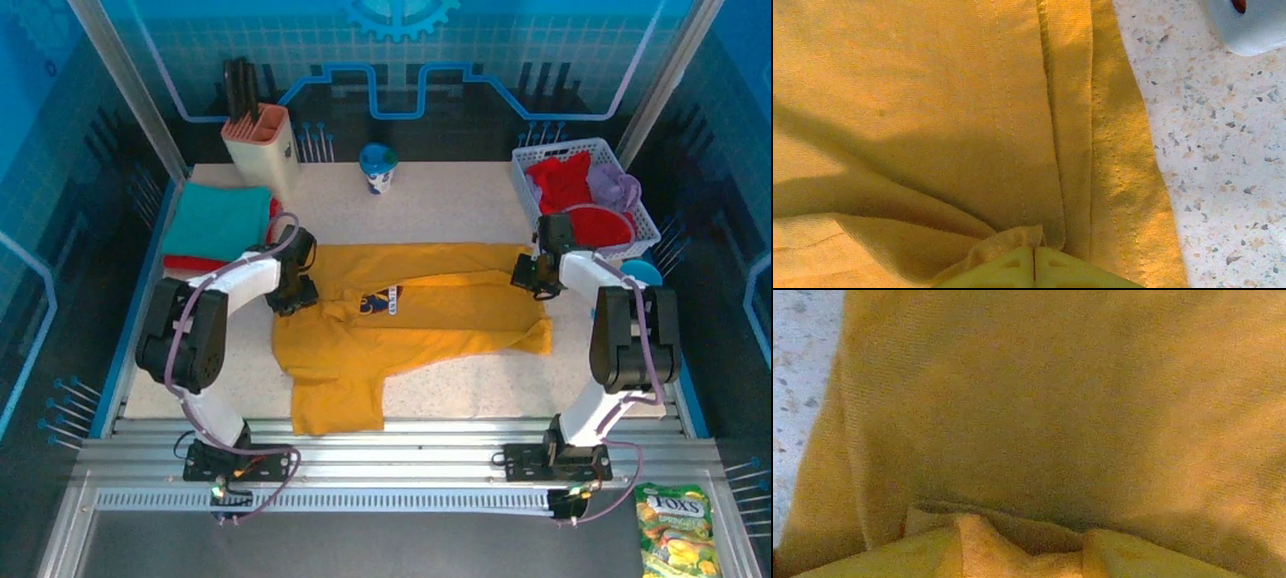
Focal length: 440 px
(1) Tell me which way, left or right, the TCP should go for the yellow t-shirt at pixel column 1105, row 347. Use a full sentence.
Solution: The side of the gripper that the yellow t-shirt at pixel column 1105, row 347 is on is the right.
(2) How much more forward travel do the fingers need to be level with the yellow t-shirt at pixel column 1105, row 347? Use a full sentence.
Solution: The fingertips would come level with the yellow t-shirt at pixel column 1105, row 347 after a forward move of 1.5 centimeters.
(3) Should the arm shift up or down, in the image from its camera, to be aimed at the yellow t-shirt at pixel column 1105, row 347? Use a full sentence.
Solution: The gripper, to aim squarely at the yellow t-shirt at pixel column 1105, row 347, must move in the image up.
